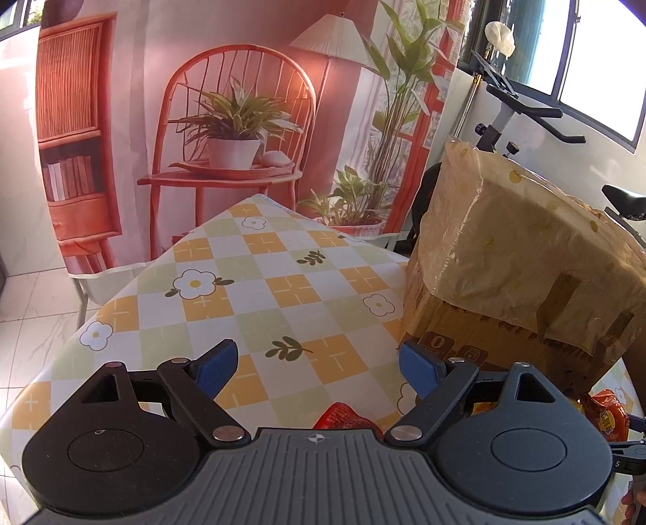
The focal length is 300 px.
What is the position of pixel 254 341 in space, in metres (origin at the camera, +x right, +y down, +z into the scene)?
(-0.066, 0.071, 0.307)

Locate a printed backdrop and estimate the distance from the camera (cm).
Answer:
[226, 121], 64.7 cm

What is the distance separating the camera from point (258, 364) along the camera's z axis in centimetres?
28.5

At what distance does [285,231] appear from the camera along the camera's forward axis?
491mm

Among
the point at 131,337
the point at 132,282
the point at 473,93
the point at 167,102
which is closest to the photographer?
the point at 131,337

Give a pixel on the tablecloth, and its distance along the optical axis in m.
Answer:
(259,290), 0.367 m

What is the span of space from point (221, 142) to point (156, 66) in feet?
0.87

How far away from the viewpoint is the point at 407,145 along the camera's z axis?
0.94 m

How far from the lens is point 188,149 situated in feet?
2.15

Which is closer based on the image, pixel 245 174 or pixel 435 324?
pixel 435 324

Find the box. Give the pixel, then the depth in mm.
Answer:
(521, 275), 222 mm

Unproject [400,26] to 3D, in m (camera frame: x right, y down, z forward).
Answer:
(0.241, -0.713, 0.632)

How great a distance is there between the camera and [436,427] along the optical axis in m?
0.06

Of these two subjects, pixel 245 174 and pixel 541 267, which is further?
pixel 245 174

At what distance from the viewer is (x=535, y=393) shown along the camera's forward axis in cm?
7.1

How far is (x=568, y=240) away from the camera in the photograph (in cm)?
18.8

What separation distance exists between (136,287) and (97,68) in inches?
20.99

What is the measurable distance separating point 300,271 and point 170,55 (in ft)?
1.86

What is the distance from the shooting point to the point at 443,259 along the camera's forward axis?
0.831ft

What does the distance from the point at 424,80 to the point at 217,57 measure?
2.116 feet
